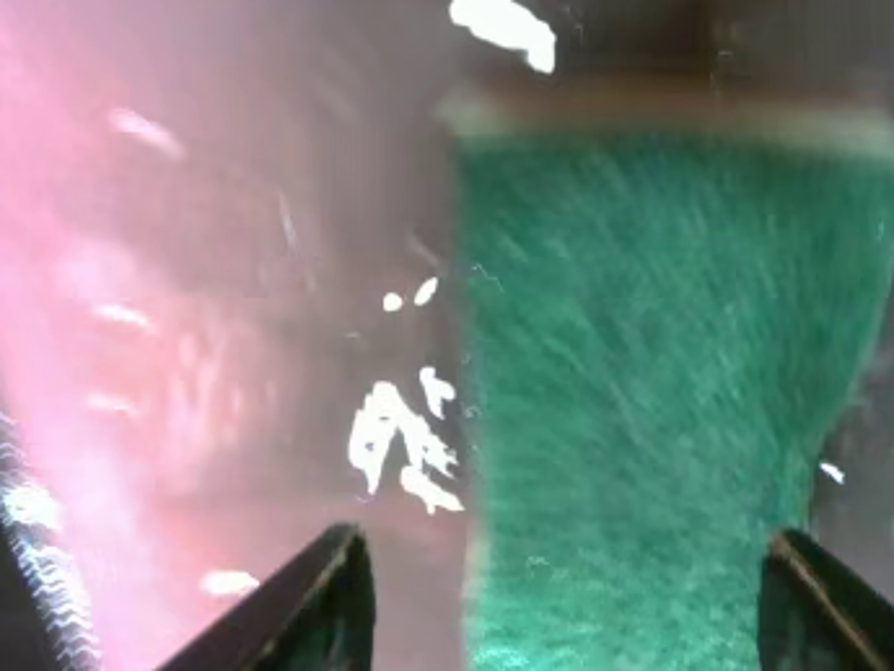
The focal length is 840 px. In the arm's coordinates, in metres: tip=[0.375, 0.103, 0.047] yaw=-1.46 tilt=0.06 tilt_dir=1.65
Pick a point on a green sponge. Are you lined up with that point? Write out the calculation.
Green sponge: at (682, 252)
Where the gripper would land: (578, 392)
Gap right in the picture ~ 0.015 m
Gap up in the picture ~ 0.023 m
Picture right, in the arm's axes = (cos(yaw), sin(yaw)) = (cos(-1.46), sin(-1.46)) = (0.111, -0.994)
Picture up, in the arm's axes = (-sin(yaw), cos(yaw)) = (0.994, 0.111)
Move = gap right * picture right + gap up * picture up = 0.015 * (0.111, -0.994) + 0.023 * (0.994, 0.111) = (0.025, -0.012) m
Target = tip + move = (0.375, 0.103) + (0.025, -0.012) = (0.400, 0.091) m
Distance to move = sqrt(0.025**2 + (-0.012)**2) = 0.028 m
Lined up (within 0.02 m)? 0.028 >= 0.02, so no
